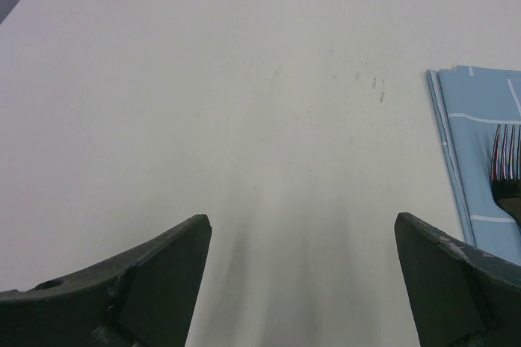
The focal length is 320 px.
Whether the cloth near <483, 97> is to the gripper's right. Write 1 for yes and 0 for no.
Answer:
1
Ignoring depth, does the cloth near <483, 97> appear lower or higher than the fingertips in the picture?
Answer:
In the picture, the cloth near <483, 97> appears higher than the fingertips.
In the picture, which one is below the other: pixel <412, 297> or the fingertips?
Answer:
In the picture, pixel <412, 297> is below the fingertips.
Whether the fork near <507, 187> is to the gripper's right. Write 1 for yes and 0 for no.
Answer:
1
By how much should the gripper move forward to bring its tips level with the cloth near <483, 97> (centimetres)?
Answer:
13.5 centimetres in the pointing direction.
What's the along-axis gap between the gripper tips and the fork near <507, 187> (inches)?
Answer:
Something like 2.1 inches.
